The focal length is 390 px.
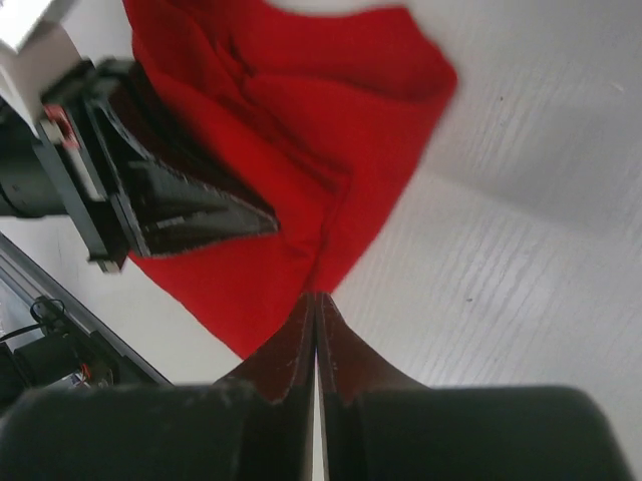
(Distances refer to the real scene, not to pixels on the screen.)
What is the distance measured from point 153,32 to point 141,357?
0.362m

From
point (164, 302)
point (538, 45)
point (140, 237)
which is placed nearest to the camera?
point (538, 45)

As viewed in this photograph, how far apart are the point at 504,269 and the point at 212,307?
0.216 m

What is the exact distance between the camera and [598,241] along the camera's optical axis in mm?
171

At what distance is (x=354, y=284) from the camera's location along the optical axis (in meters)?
0.253

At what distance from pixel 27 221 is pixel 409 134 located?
0.577 metres

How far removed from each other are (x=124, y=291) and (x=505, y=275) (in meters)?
0.394

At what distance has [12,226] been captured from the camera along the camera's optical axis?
589 mm

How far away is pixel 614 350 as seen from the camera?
18.0 cm

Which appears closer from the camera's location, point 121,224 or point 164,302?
point 121,224

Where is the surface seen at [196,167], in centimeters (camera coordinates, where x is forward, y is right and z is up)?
(21.7, -7.0, 4.3)

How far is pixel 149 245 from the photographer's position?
0.225 m

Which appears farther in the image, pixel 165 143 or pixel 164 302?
pixel 164 302

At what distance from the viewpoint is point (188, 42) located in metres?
0.248

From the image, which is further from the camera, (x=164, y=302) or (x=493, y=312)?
(x=164, y=302)

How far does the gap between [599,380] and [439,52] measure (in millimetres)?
175

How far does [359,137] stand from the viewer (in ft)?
0.691

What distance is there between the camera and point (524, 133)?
6.89 inches

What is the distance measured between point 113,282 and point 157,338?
86mm

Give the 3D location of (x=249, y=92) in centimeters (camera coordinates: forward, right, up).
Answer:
(24.2, -4.5, 9.5)

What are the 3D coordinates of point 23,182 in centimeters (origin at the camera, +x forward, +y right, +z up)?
(19.6, -15.1, 3.2)

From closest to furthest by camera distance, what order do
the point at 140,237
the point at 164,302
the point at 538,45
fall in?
the point at 538,45 → the point at 140,237 → the point at 164,302

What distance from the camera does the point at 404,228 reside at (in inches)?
8.73
